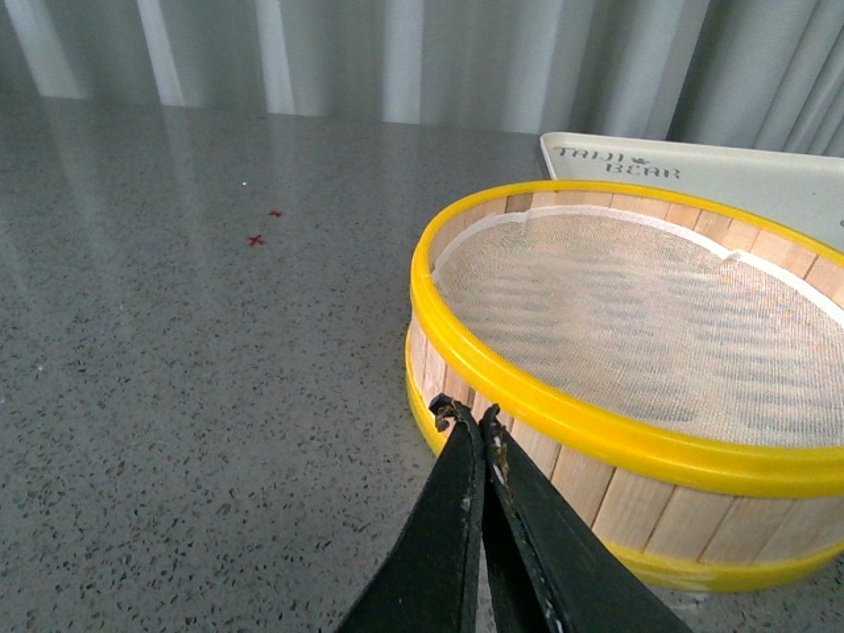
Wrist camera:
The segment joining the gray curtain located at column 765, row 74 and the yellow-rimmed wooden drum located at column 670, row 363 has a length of 537 mm.
